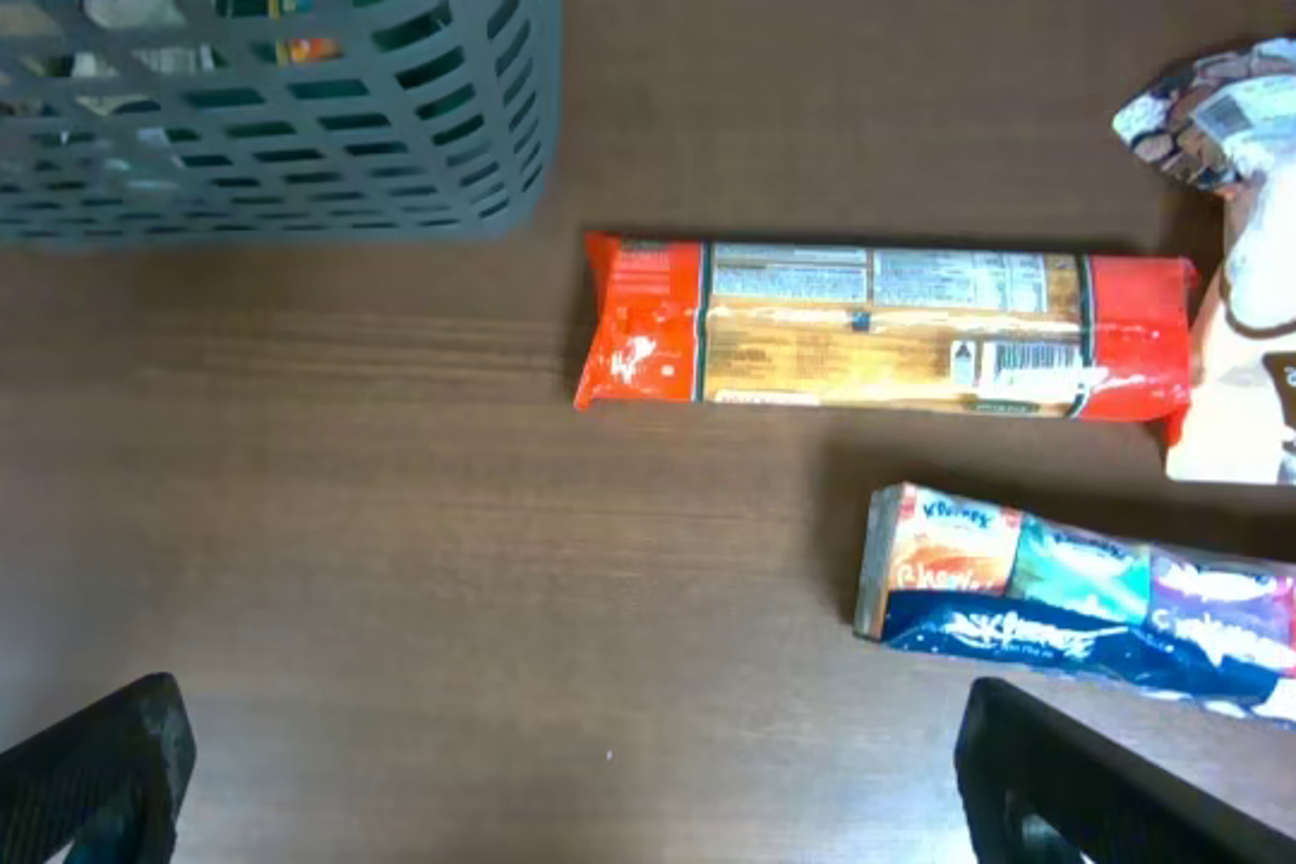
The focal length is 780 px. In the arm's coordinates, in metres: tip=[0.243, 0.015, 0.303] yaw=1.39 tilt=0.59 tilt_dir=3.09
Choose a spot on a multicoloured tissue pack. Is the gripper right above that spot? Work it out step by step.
Multicoloured tissue pack: at (1002, 586)
Going straight down, the gripper lands at: (631, 591)
Offset right in the picture ≈ 0.158 m
Offset up in the picture ≈ 0.007 m
Picture right, in the arm's axes = (cos(yaw), sin(yaw)) = (cos(1.39), sin(1.39)) = (0.180, 0.984)
Picture up, in the arm's axes = (-sin(yaw), cos(yaw)) = (-0.984, 0.180)
Move = offset right · picture right + offset up · picture up = 0.158 · (0.180, 0.984) + 0.007 · (-0.984, 0.180) = (0.022, 0.157) m
New position = tip + move = (0.243, 0.015) + (0.022, 0.157) = (0.265, 0.172) m
Distance to move = √(0.022² + 0.157²) = 0.159 m
Lined up (within 0.02 m)? 0.159 ≥ 0.02, so no
